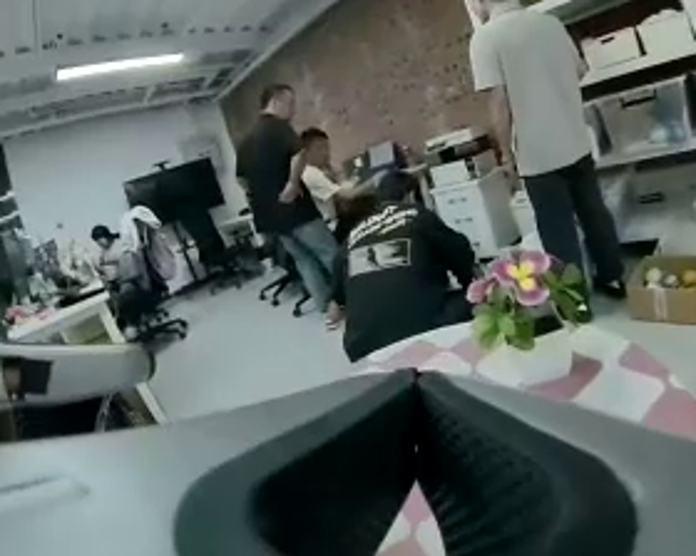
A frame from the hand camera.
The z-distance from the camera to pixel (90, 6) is 7.6 ft.
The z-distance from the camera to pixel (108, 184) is 14.4 ft.
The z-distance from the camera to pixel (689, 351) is 3.2 ft.
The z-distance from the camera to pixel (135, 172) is 15.0 ft.
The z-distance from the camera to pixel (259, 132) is 7.1 ft.
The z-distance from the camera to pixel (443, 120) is 8.9 ft.
